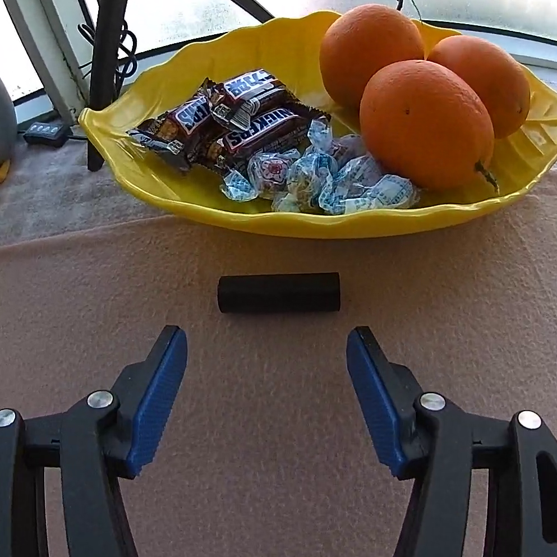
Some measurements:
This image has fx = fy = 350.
Pick the nearer of the black tripod @ [115, 5] and the yellow leaf-shaped dish @ [539, 174]. Format: JSON Answer: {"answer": "yellow leaf-shaped dish"}
Before the grasp: does the small black cylinder @ [279, 293] fit within a 30 millimeters grip aperture? Format: JSON Answer: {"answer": true}
The small black cylinder @ [279, 293] is how far from the camera, in mm? No need to be exact. Format: JSON Answer: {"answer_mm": 143}
What is the longest measurement of the small black cylinder @ [279, 293], in mm? No need to be exact. Format: JSON Answer: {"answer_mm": 52}
